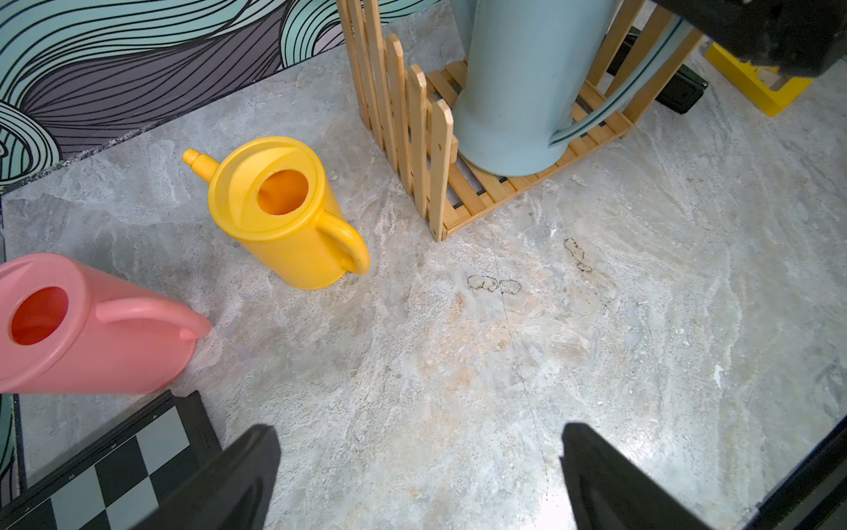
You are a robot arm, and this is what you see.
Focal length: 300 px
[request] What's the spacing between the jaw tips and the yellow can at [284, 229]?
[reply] roughly 18.4 centimetres
